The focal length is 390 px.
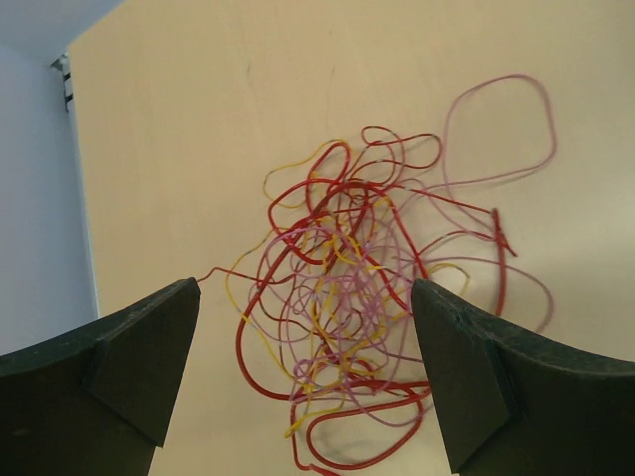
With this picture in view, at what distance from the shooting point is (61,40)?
17.77 inches

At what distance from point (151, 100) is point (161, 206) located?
0.108 metres

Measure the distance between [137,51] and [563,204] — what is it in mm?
404

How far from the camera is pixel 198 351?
319 mm

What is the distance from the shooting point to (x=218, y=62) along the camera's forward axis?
34.6 centimetres

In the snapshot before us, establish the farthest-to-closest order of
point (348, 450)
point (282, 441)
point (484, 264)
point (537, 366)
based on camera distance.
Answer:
point (282, 441), point (348, 450), point (484, 264), point (537, 366)

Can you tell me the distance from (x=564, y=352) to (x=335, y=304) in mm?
200

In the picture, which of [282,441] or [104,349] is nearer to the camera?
[104,349]

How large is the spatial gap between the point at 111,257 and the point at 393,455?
0.305 m

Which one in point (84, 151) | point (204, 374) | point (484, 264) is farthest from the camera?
point (84, 151)

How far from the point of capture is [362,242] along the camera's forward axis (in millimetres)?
270

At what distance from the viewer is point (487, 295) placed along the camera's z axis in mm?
233

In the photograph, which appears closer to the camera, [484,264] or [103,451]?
[103,451]

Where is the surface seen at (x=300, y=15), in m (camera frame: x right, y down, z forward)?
(-0.014, -0.179, 0.315)

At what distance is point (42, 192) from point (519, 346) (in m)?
0.481

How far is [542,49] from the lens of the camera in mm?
237

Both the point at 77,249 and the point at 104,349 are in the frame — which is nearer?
the point at 104,349

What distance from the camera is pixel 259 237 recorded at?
1.005 feet

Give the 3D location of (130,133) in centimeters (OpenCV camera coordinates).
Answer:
(-18.4, -10.3, 38.5)

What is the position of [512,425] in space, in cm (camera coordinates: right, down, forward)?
(3.8, 3.6, 7.4)

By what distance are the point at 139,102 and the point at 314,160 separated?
0.209m

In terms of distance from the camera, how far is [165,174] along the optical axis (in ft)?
1.175

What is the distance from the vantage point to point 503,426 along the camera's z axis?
7.8 centimetres
